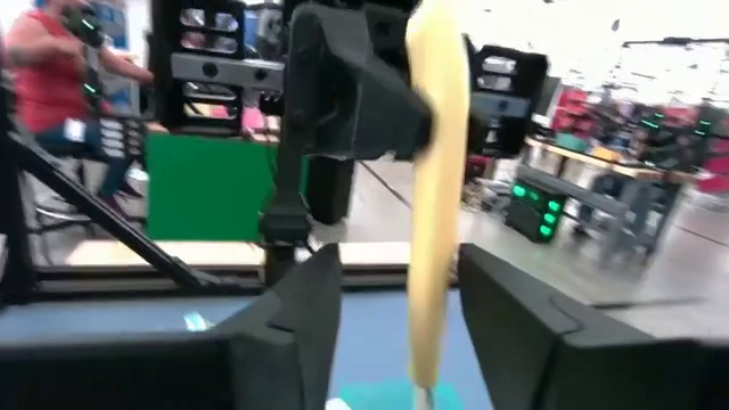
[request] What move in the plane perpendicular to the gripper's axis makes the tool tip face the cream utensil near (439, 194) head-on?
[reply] 1 cm right and 2 cm up, then it's aligned.
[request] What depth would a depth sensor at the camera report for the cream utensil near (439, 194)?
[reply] It's roughly 10 cm from the lens.
